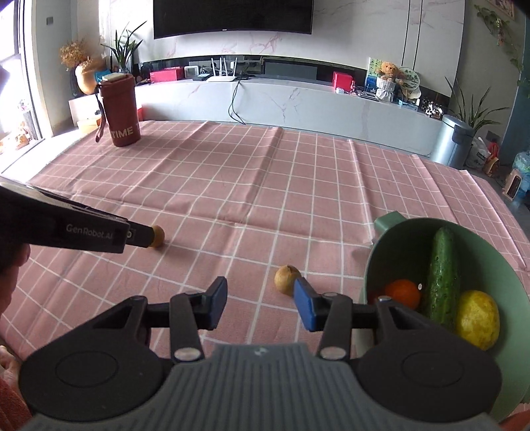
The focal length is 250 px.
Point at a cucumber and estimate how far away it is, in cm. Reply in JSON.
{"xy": [440, 297], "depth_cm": 16.1}
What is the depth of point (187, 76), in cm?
168.7
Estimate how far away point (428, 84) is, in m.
1.357
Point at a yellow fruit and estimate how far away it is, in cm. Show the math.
Pixel: (286, 276)
Opposite edges: (281, 292), (292, 266)
Span in the image = √((292 - 281)² + (292 - 266)²) = 28 px
Real span ≈ 2.6 cm
Distance = focal length · real span / span in the image = 250 · 2.6 / 28 = 23.2 cm
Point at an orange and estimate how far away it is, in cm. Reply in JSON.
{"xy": [401, 290], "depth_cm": 18.6}
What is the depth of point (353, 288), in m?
0.233
